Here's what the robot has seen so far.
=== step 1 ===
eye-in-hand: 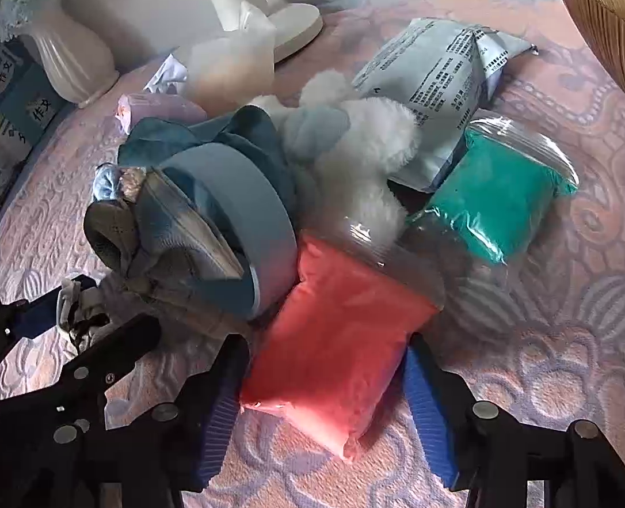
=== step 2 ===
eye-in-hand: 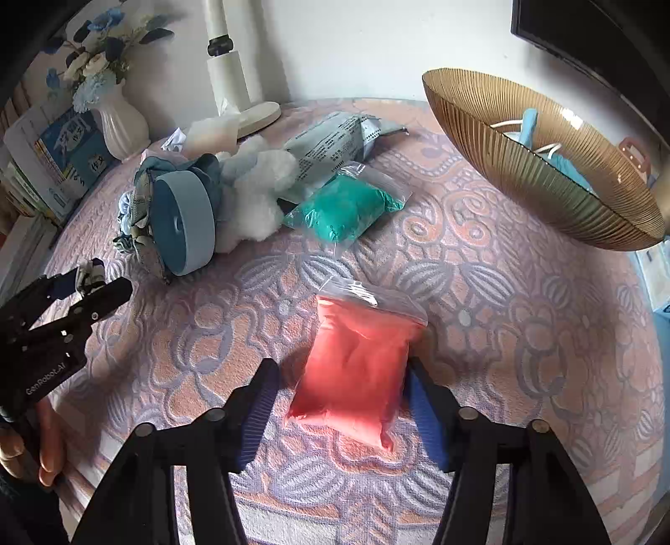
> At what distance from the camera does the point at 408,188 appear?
17.8 cm
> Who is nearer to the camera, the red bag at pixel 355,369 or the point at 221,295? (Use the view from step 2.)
the red bag at pixel 355,369
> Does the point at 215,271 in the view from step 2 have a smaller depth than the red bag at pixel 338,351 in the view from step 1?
no
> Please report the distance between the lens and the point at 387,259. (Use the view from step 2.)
15.0 cm
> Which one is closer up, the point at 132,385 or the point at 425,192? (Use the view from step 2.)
the point at 132,385
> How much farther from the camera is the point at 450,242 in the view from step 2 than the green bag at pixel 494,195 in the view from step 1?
4.0 cm
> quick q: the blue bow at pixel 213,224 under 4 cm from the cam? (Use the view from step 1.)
no
